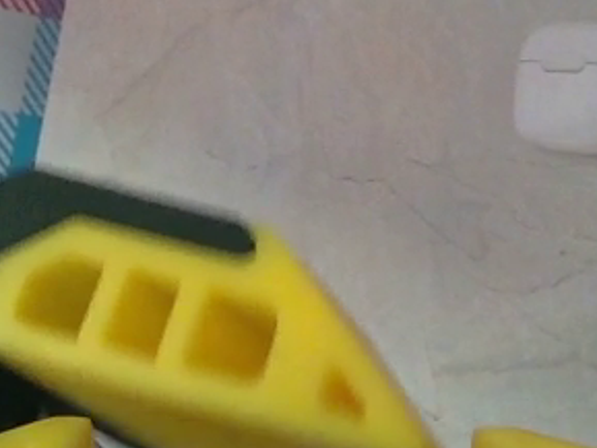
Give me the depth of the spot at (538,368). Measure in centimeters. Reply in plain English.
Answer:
From where the picture was taken, the spot at (538,368) is about 30.3 centimeters away.
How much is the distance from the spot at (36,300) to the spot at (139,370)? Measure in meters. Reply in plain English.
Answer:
The estimated distance from the spot at (139,370) to the spot at (36,300) is 0.019 meters.
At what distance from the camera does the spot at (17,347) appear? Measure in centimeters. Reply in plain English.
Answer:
The camera sees the spot at (17,347) at a depth of 10.0 centimeters.
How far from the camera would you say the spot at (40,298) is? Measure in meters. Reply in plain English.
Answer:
Seen from the camera, the spot at (40,298) lies at a depth of 0.105 meters.
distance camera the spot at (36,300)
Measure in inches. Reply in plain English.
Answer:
The camera sees the spot at (36,300) at a depth of 4.1 inches.
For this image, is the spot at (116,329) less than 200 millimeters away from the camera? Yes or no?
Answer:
Yes.
